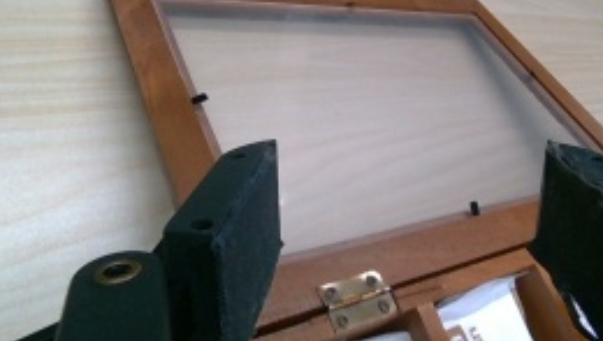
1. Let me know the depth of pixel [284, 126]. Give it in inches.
about 10.1in
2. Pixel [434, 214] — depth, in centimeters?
about 25.9cm
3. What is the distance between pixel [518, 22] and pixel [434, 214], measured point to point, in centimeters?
about 23.9cm
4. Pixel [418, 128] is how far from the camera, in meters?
about 0.290m
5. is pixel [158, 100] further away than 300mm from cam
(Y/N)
N
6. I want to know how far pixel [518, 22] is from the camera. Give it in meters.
about 0.405m
